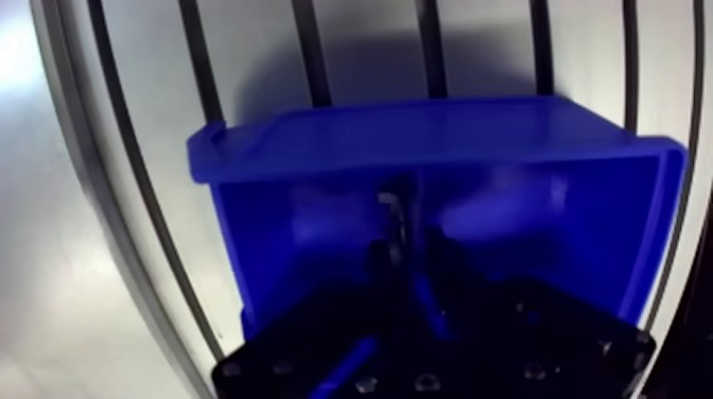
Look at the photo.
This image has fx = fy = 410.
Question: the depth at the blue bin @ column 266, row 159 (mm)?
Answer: about 115 mm

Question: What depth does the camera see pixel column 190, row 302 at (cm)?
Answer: about 23.1 cm

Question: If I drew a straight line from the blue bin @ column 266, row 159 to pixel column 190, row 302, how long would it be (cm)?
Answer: about 15.4 cm

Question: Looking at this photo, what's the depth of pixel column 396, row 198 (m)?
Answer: about 0.170 m

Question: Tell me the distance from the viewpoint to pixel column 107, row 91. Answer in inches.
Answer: about 6.8 in

